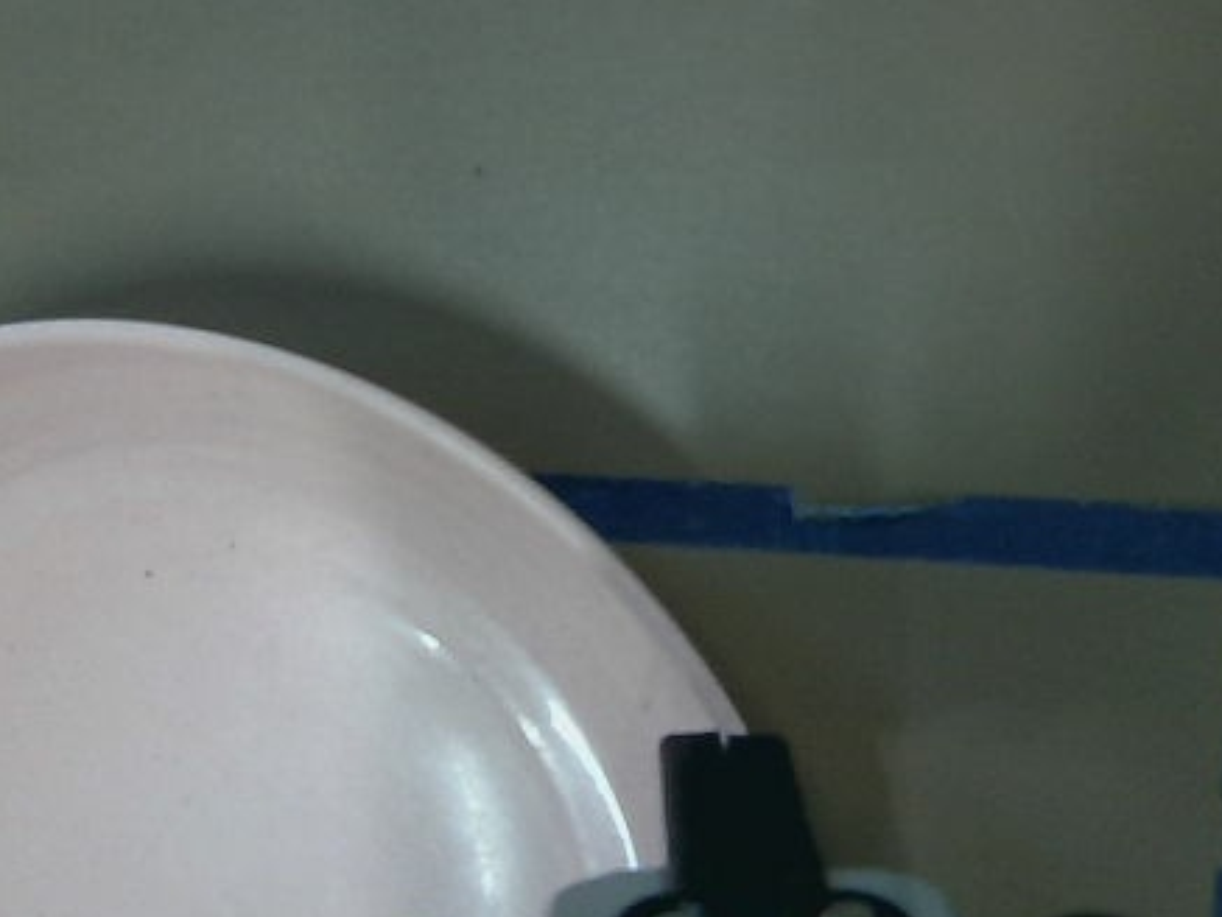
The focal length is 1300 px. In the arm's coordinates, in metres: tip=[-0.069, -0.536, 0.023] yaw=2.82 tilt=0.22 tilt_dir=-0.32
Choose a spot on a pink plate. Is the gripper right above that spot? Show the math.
Pink plate: pixel (141, 708)
Spot straight below the gripper: (755, 717)
Error right in the image ≈ -0.097 m
Error up in the image ≈ -0.003 m
Image right, in the arm's axes = (cos(yaw), sin(yaw)) = (cos(2.82), sin(2.82)) = (-0.949, 0.316)
Image up, in the arm's axes = (-sin(yaw), cos(yaw)) = (-0.316, -0.949)
Move = error right × image right + error up × image up = -0.097 × (-0.949, 0.316) + (-0.003) × (-0.316, -0.949) = (0.093, -0.028) m
Goal = tip + move = (-0.069, -0.536) + (0.093, -0.028) = (0.024, -0.564) m
Length of the move = √(0.093² + (-0.028)²) = 0.097 m
Lined up (within 0.02 m)? 0.097 ≥ 0.02, so no
